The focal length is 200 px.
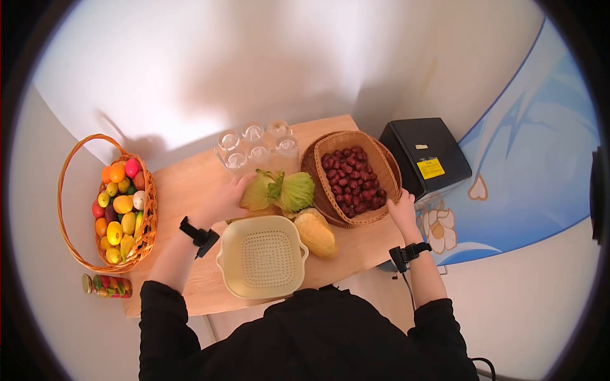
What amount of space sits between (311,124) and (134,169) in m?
0.723

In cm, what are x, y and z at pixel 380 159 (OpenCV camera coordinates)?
(24.3, -11.9, 61.2)

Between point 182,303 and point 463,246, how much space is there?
3.684 feet

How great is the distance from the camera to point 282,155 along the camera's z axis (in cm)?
53.5

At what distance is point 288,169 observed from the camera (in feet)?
1.857

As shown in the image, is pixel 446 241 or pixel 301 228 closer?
pixel 301 228

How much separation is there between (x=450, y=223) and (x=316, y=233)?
764mm

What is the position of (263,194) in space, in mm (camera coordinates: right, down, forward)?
(-108, -4, 471)

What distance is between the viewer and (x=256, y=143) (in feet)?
1.762

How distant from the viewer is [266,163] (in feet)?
1.731

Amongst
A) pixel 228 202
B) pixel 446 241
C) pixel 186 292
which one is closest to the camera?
pixel 228 202

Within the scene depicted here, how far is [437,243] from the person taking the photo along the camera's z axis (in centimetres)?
92.5

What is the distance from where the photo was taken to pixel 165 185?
0.630 metres

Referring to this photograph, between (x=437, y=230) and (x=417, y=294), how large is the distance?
0.756 metres

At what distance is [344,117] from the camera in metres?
0.783

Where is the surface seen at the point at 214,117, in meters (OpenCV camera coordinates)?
(-0.346, -0.292, 0.630)

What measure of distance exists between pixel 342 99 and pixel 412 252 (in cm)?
74.3

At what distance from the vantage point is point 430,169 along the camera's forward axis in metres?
0.546

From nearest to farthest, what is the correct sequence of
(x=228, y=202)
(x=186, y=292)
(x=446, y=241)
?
(x=228, y=202) < (x=186, y=292) < (x=446, y=241)

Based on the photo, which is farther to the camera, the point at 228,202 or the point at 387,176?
the point at 387,176

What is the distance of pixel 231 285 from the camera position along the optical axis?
18.83 inches

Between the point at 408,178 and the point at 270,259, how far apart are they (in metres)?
0.518

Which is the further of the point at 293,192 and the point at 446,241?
the point at 446,241
